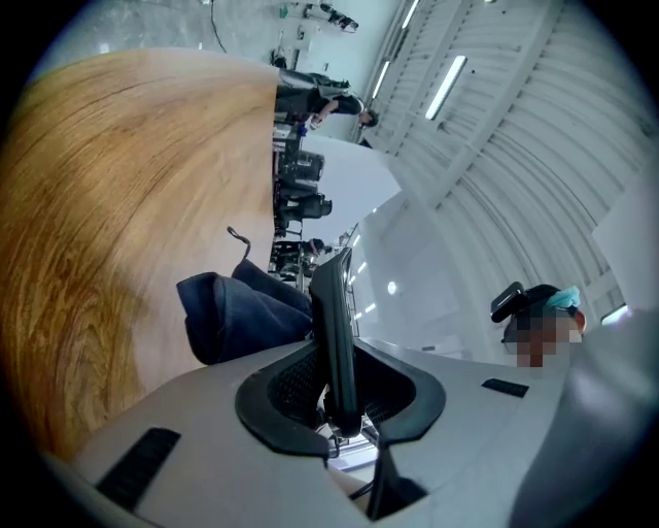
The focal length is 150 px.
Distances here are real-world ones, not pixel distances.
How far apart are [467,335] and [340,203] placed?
13.325 feet

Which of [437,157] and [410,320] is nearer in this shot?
[437,157]

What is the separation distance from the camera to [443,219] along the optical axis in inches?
75.82

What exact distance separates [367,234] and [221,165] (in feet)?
24.86

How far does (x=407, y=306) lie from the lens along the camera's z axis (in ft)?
18.85

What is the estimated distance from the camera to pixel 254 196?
0.52 meters

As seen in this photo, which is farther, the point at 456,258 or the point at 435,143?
the point at 435,143

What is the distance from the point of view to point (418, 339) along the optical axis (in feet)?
16.00

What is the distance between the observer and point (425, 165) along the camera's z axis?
2217 millimetres

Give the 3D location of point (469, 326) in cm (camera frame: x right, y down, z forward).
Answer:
(144.7, 69.2, 129.9)

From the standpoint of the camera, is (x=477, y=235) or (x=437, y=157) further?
(x=437, y=157)

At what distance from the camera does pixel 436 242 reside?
1.83m

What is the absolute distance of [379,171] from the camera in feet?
10.74

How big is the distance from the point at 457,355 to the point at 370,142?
644.6 centimetres

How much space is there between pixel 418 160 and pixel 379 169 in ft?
3.33

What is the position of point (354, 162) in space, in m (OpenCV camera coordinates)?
(0.436, -2.135, 2.995)

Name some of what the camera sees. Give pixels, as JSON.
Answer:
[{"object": "calculator", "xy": [336, 321]}, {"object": "cloth", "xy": [241, 309]}]

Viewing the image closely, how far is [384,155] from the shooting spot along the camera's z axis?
2.84 m
